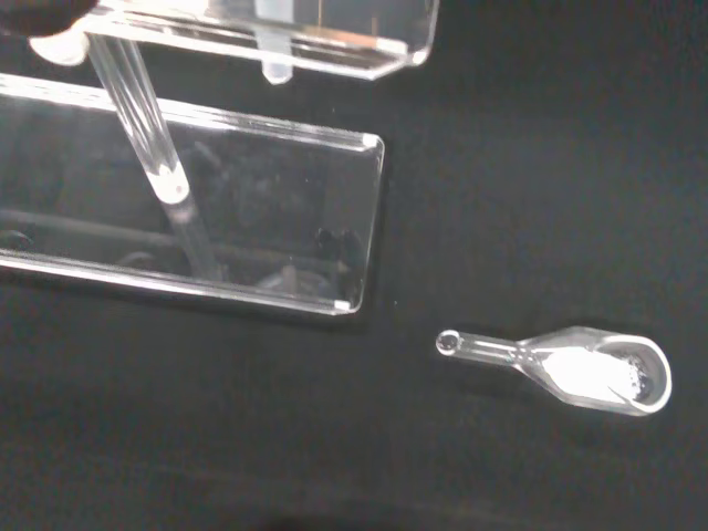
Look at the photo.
<question>Which is the more faraway one, the spot at (471, 86) or the post at pixel (138, 116)?
1: the post at pixel (138, 116)
2: the spot at (471, 86)</question>
<answer>2</answer>
<question>Which is the more faraway one, the spot at (280, 69) or the spot at (436, 282)?
1: the spot at (280, 69)
2: the spot at (436, 282)</question>
<answer>2</answer>
<question>Which is the more faraway one, the spot at (126, 492) or the spot at (496, 100)?
1: the spot at (496, 100)
2: the spot at (126, 492)</question>
<answer>1</answer>
<question>Which is the more faraway one, the spot at (399, 50) or the spot at (13, 367)?
1: the spot at (399, 50)
2: the spot at (13, 367)</question>
<answer>2</answer>
<question>Now find how far the post at pixel (138, 116) is from the spot at (13, 367).
1: 281 millimetres
2: 132 millimetres</question>
<answer>2</answer>
